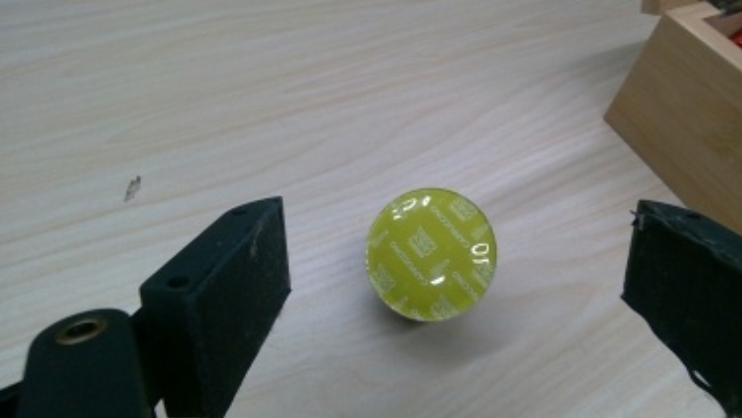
How wide does the yellow capsule at (432, 254) measure? [cm] Digits only.
Answer: 5.2
What's the camera depth reading for the yellow capsule at (432, 254)? [cm] Digits only.
Answer: 16.9
Distance of the table at (299, 82) from the lens? [cm] Digits only.
Answer: 27.5
Taking depth into account, what's the distance between the yellow capsule at (432, 254) and the table at (299, 82)? [cm] Digits only.
Answer: 16.5
